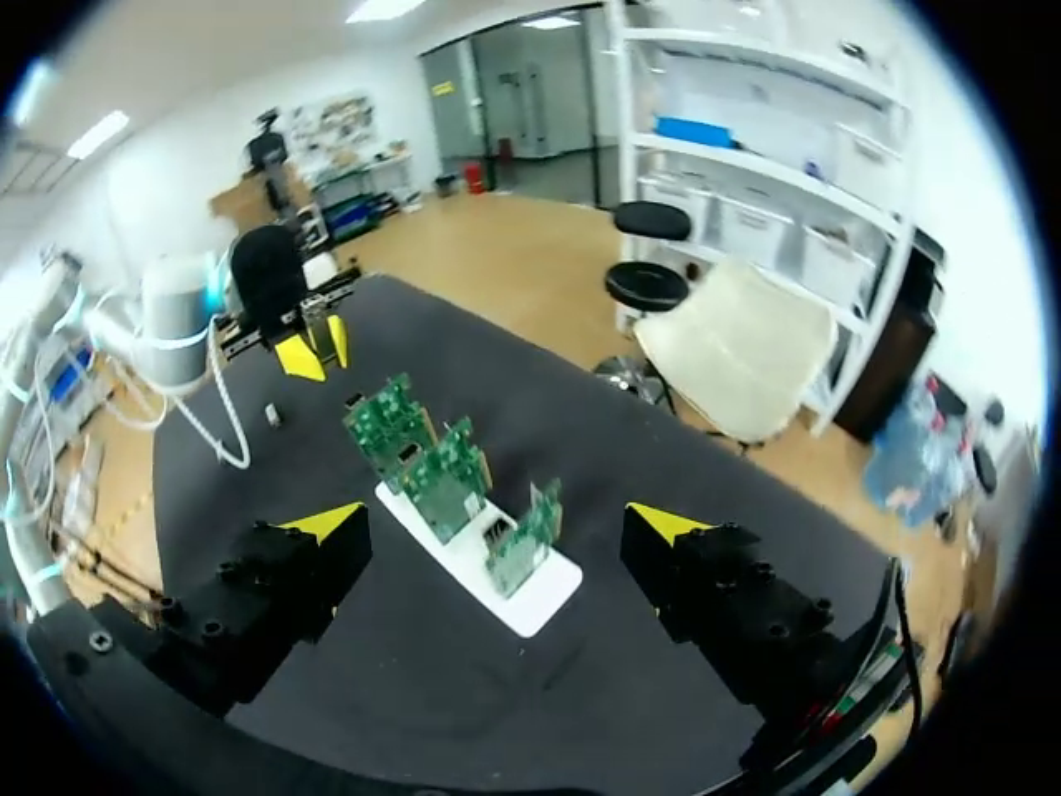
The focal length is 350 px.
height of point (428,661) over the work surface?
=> 0.0 inches.
